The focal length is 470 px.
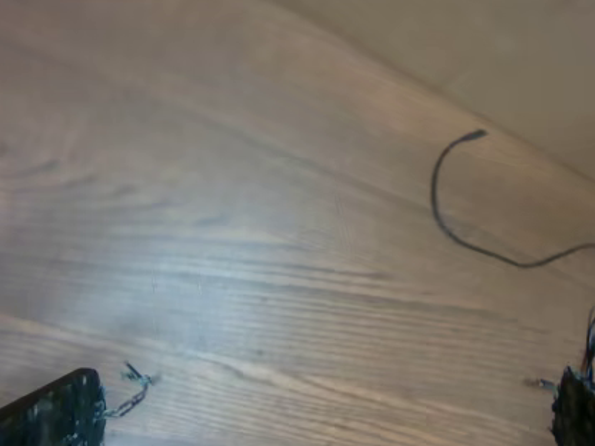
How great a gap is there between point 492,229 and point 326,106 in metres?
0.268

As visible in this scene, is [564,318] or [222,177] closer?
[222,177]

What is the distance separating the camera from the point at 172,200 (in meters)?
0.424

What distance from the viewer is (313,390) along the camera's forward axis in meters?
0.441

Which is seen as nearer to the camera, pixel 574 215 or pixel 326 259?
pixel 326 259

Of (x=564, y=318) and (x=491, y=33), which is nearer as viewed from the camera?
(x=491, y=33)

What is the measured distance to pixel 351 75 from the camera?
0.537m

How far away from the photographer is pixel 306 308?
0.456 m

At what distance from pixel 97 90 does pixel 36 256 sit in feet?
0.493

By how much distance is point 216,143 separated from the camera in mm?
452

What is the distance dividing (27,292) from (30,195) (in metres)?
0.076

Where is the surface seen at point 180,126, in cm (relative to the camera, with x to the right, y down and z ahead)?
(-10.7, -8.9, 44.1)

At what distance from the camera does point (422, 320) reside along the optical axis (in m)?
0.508

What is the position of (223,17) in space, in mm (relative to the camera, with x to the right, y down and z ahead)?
(-74, -209, 484)

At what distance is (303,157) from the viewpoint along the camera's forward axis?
0.489m

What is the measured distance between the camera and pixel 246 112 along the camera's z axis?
0.472 meters

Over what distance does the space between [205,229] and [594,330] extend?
56.7 centimetres

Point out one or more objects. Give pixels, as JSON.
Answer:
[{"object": "cables", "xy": [439, 222]}]
